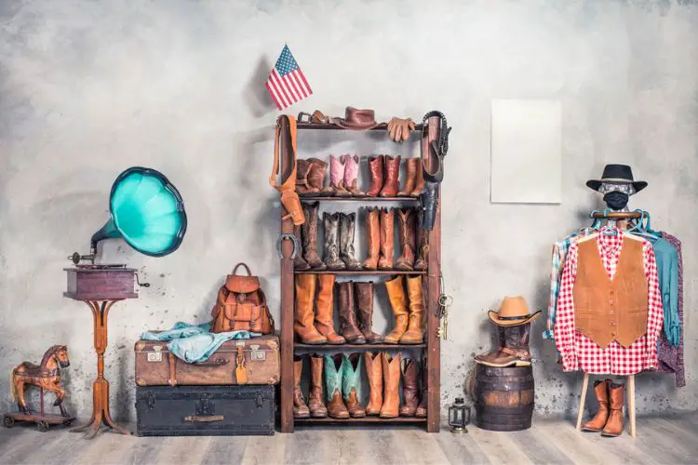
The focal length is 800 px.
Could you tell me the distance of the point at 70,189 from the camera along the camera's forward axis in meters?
5.45

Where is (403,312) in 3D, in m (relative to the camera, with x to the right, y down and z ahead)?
(0.36, 0.53, 5.30)

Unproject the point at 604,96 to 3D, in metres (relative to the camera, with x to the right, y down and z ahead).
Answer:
(1.78, -0.95, 5.62)

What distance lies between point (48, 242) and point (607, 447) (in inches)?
151

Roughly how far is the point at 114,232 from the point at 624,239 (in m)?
3.20

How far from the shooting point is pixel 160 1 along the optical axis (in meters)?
5.46

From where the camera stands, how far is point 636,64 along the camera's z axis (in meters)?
5.63

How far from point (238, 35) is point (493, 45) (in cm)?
175

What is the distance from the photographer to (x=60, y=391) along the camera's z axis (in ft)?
17.1

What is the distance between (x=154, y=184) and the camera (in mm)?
5004

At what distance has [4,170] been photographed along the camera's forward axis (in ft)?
17.8

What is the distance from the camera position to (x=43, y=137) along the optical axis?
545 centimetres

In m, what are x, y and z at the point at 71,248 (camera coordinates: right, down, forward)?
(-1.88, 0.11, 5.45)

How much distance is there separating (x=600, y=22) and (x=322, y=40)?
76.4 inches

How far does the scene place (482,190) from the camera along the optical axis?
5.55 metres

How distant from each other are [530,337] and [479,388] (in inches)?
23.6

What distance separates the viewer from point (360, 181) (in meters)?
5.52

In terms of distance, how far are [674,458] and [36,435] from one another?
3.80 meters
